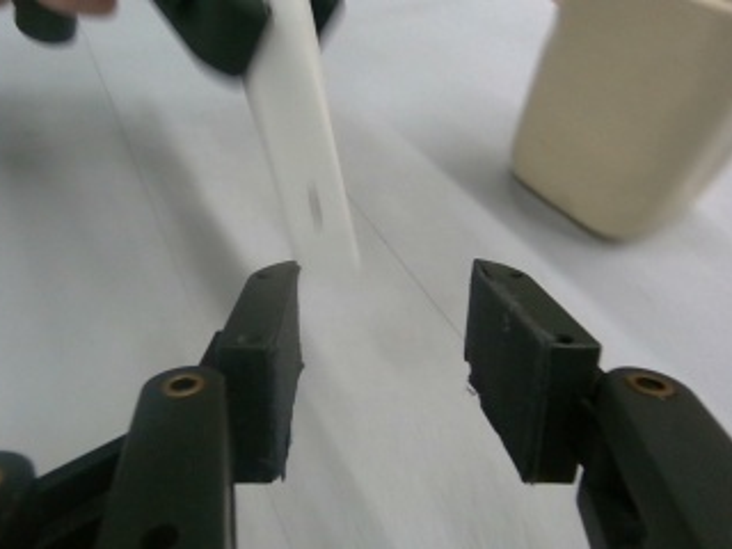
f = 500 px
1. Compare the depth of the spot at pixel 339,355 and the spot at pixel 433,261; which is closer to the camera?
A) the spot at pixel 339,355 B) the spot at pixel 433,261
A
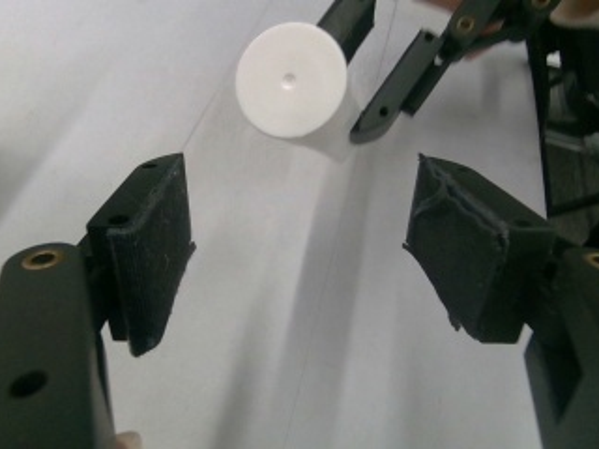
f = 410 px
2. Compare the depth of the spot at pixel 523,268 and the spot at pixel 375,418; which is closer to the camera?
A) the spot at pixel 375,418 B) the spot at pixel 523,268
B
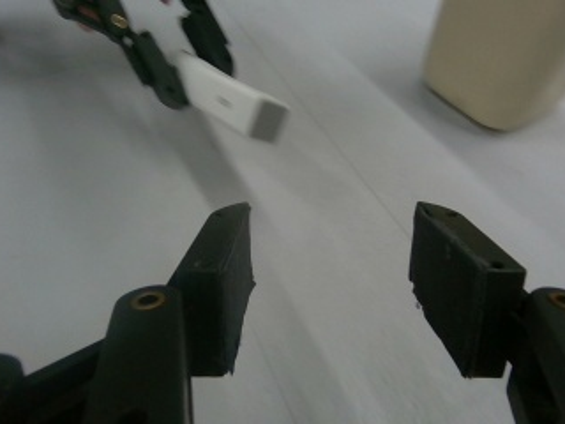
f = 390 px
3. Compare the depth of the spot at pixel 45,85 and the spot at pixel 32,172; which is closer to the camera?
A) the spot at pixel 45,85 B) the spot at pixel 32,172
B
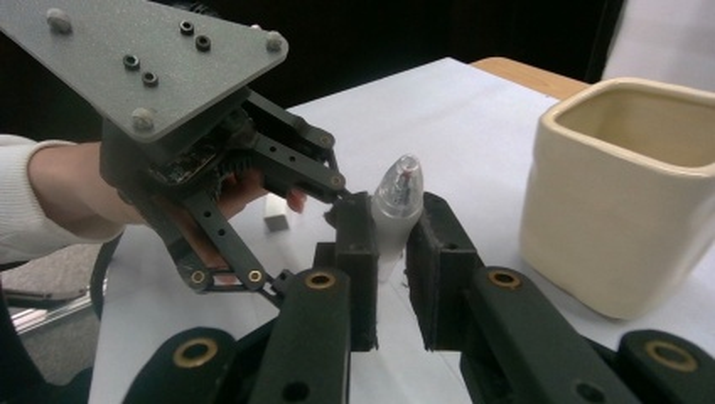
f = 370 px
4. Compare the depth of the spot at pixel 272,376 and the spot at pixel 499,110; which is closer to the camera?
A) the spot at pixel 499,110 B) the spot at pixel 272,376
B
